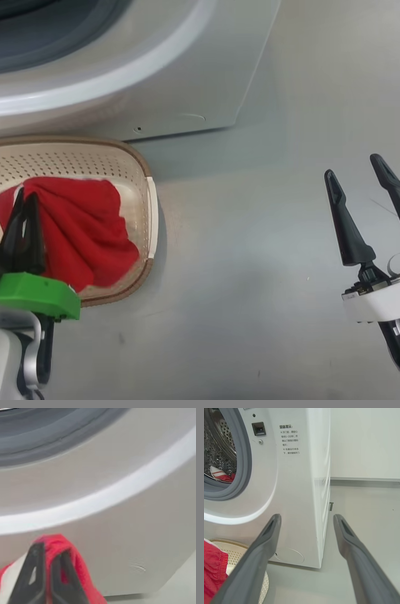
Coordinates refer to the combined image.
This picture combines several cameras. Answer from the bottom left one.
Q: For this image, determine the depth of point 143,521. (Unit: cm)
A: Point 143,521 sits about 29.4 cm away.
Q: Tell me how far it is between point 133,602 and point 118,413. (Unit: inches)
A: My estimate is 14.0 in.
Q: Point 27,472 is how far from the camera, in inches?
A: That's 8.8 in.
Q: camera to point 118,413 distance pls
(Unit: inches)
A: It's 8.0 in away.
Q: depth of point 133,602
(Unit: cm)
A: Looks like 46.5 cm.
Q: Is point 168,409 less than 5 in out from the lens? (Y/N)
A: N
